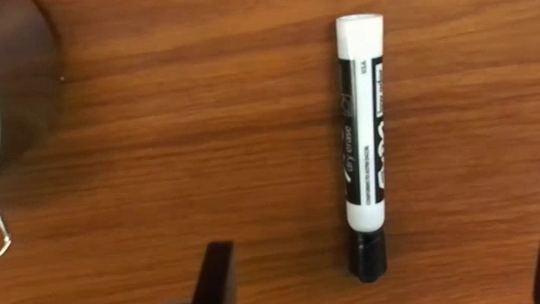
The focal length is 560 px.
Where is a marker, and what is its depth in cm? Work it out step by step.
Position in the image: (363, 145)
Edges: (359, 14), (362, 281)
Size in the image = √((362 − 359)² + (281 − 14)²) = 267 px
Physical size ≈ 12.5 cm
Distance = focal length × physical size / size in the image = 560 × 12.5 / 267 = 26.2 cm
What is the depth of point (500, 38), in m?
0.243
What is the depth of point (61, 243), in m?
0.266
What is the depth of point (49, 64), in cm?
21.8
